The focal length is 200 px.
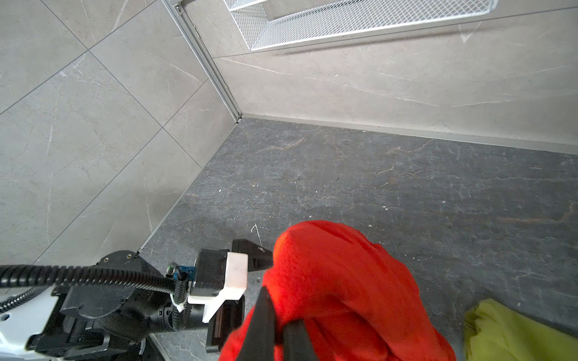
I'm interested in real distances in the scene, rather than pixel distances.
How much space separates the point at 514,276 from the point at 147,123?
947mm

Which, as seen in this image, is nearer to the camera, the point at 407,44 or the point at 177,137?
the point at 407,44

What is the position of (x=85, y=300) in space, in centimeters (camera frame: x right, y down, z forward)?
(-17.8, 10.5, 18.8)

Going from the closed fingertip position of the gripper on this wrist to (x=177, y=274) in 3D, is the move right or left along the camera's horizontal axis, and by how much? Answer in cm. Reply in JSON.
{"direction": "left", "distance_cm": 9.6}

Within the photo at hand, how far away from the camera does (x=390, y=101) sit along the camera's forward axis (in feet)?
1.739

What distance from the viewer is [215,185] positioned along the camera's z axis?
0.713 m

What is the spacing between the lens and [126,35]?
588 millimetres

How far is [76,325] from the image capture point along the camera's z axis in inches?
9.07

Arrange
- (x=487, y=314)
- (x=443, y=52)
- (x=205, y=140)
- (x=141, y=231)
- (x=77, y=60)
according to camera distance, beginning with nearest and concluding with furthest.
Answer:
(x=487, y=314)
(x=443, y=52)
(x=77, y=60)
(x=141, y=231)
(x=205, y=140)

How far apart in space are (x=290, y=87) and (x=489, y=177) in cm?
54.9

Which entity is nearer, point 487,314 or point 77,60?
point 487,314

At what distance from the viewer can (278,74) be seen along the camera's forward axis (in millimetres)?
660

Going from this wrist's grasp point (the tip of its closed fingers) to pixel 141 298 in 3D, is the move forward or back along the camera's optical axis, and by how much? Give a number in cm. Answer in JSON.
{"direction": "forward", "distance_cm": 10.8}

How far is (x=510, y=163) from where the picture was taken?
41.1 cm

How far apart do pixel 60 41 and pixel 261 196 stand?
61.5cm

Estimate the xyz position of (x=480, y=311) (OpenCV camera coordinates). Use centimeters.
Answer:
(30.0, 18.0, 29.7)

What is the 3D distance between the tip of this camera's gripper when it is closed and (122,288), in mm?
180

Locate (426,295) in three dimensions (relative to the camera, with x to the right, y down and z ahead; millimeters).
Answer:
(261, 188, 350)

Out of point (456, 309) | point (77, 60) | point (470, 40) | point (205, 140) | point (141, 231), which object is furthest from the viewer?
point (205, 140)

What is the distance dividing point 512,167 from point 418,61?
273mm

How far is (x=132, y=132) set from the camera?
655mm

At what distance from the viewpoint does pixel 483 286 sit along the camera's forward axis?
0.331m

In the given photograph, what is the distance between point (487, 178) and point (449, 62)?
234 mm

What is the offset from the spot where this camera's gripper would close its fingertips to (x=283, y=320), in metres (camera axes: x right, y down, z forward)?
(0.004, -0.002, -0.021)

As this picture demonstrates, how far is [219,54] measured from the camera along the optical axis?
2.410 ft

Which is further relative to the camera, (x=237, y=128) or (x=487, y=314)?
(x=237, y=128)

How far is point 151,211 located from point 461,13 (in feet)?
3.018
